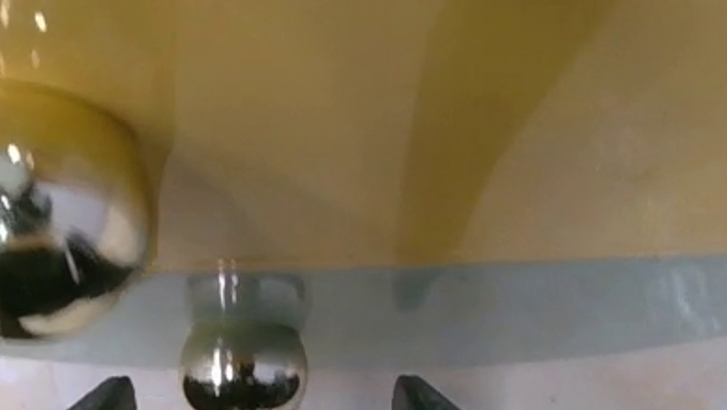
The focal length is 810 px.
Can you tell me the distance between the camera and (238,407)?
13.6cm

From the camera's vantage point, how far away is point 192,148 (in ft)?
0.289

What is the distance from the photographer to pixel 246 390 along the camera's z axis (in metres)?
0.135

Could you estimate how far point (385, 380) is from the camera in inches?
7.67

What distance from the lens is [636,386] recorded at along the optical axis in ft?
0.613

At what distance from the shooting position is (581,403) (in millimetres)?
187

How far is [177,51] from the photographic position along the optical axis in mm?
77

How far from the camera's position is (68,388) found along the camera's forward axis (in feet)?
0.670

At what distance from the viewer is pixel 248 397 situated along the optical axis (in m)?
0.136
